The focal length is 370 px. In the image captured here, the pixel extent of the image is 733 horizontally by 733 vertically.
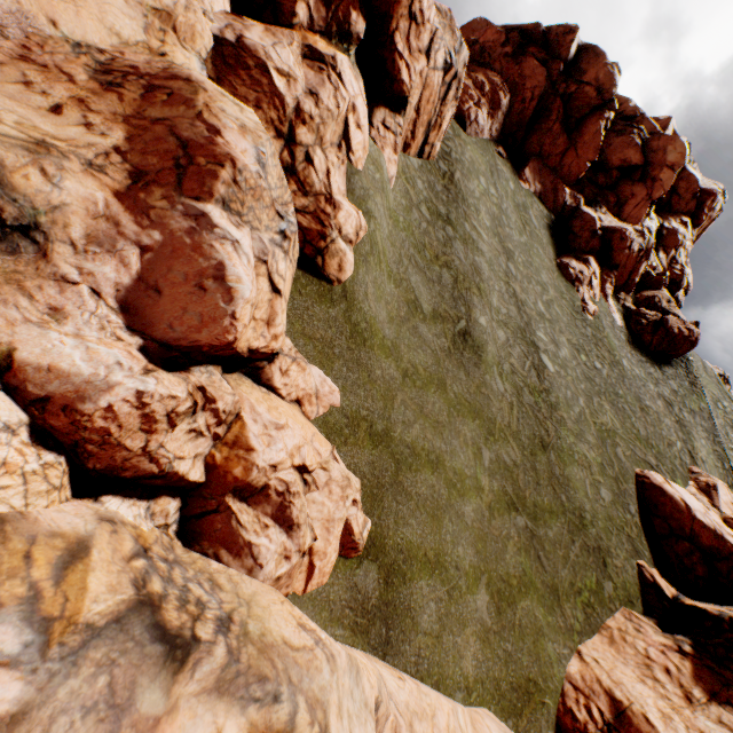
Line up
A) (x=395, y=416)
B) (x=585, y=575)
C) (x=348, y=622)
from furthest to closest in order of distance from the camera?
(x=585, y=575) → (x=395, y=416) → (x=348, y=622)

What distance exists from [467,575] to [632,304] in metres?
38.9

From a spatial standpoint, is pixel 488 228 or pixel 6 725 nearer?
pixel 6 725

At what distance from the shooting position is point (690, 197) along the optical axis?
170ft

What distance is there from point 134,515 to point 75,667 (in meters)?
3.09

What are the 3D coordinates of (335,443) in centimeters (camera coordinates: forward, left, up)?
(1162, 100, -245)

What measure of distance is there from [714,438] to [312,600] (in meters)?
41.8

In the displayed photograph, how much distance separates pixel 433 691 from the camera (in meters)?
10.2

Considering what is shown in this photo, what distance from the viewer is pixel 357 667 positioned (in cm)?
764

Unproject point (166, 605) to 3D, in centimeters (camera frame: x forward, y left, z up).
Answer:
(570, 311, -371)

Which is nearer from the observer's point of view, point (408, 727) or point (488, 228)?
point (408, 727)

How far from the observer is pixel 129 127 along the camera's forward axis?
23.1 ft

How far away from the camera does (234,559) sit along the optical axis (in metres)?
7.98

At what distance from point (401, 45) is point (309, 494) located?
18.9 m

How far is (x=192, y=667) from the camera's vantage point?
5.19 meters

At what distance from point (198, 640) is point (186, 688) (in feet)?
1.76

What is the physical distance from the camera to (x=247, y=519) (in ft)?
27.2

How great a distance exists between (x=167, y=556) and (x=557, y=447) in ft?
67.2

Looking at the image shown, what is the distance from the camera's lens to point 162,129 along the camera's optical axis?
281 inches

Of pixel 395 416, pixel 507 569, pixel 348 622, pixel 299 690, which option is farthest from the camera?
pixel 507 569

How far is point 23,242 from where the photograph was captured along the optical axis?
18.6 ft

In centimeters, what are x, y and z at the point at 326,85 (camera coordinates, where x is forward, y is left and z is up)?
(1294, 139, 993)
